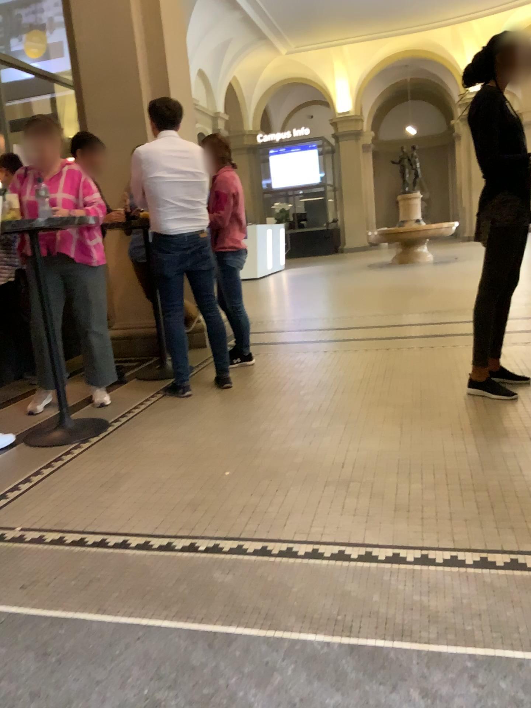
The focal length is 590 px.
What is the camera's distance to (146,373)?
14.4ft

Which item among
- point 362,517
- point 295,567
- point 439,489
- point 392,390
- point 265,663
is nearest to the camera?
point 265,663

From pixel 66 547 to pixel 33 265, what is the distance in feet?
6.88

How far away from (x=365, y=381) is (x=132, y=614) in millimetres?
2316

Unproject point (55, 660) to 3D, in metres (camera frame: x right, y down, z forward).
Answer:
(-0.51, 0.74, 1.42)

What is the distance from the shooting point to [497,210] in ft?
9.38

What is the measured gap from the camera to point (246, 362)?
4.47 meters

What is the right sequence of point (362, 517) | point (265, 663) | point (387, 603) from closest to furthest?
point (265, 663)
point (387, 603)
point (362, 517)

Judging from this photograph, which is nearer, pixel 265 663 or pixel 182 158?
pixel 265 663

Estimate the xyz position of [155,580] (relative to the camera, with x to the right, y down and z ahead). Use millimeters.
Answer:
(-322, 661, 1711)

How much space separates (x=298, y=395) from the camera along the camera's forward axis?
3.48 m

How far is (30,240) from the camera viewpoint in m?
3.38

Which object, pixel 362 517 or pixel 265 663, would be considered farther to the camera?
pixel 362 517

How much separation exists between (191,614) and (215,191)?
3064 mm

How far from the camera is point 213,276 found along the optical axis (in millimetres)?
3877

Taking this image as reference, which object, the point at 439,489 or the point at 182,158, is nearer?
the point at 439,489

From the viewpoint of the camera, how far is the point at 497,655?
1290mm

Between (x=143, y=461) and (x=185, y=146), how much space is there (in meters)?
1.91

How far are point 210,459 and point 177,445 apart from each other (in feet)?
0.93

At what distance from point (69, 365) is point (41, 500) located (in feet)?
5.09

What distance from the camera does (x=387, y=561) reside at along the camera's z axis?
170cm

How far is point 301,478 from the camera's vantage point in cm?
233

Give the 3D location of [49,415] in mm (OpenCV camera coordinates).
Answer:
(-1264, 367, 3457)
